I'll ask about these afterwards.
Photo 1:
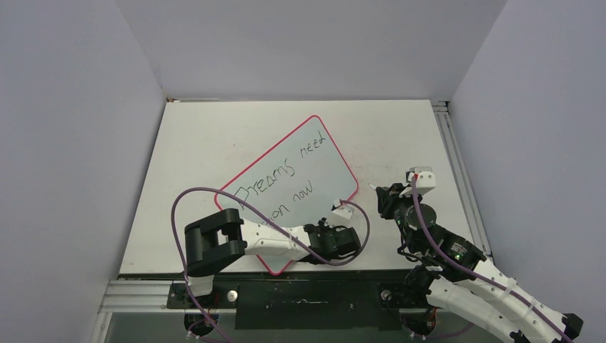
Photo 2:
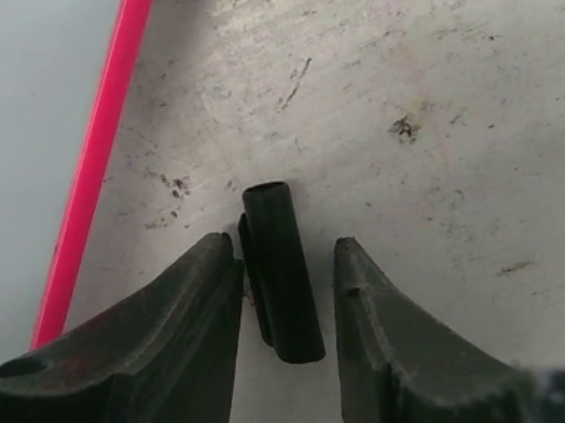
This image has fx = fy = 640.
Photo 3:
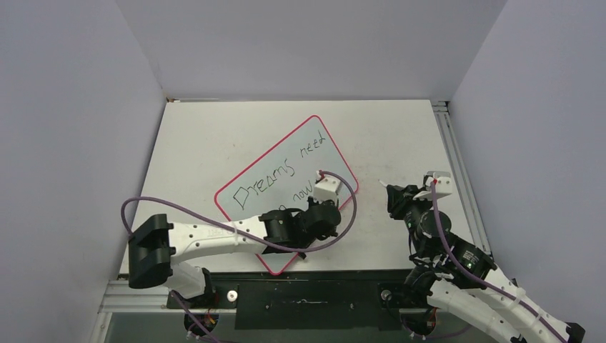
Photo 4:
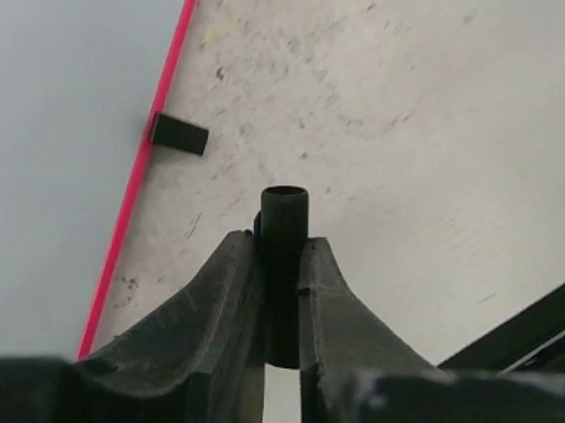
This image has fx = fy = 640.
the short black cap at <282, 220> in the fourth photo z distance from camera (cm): 14
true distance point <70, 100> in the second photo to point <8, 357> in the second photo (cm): 5
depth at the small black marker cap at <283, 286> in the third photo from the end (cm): 15
